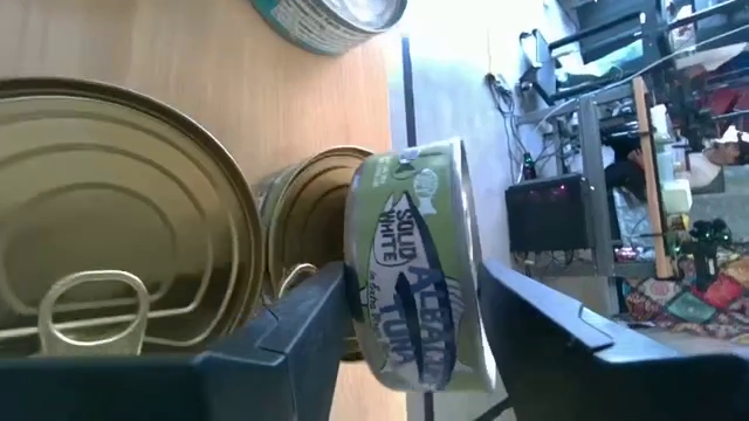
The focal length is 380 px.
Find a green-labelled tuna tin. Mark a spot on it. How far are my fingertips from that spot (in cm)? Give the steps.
Where the fingertips would meet: pixel (420, 277), depth ≈ 10.9 cm
Green-labelled tuna tin: pixel (412, 234), depth ≈ 9.9 cm
Ahead = object depth - fingertip depth = 9.9 - 10.9 = -1.0 cm
Right of the fingertips ≈ -0.3 cm
Down from the fingertips ≈ -1.3 cm
Total distance = sqrt(ahead^2 + right^2 + down^2) = sqrt((-1.0)^2 + (-0.3)^2 + (-1.3)^2) = 1.7 cm
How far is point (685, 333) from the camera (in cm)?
434.9
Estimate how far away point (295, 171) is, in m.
0.145
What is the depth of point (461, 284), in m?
0.096
